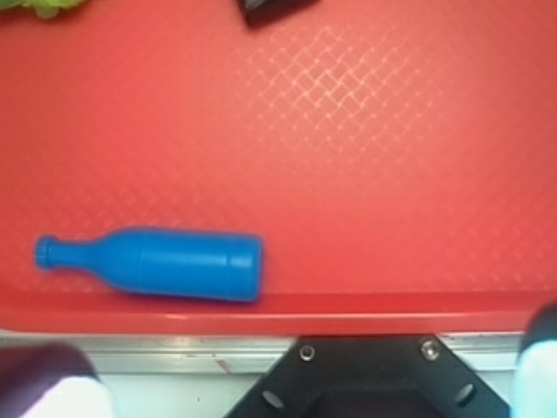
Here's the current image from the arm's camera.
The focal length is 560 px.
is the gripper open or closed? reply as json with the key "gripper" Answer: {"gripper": "open"}
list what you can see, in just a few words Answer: blue toy bottle, red tray, part of a black object, something leafy green, gripper parts
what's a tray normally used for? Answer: a tray is normally used for carrying or holding things like food and drinks.
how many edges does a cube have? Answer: a cube has 12 edges.
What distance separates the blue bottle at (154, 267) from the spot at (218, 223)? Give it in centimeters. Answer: Around 4.0 centimeters
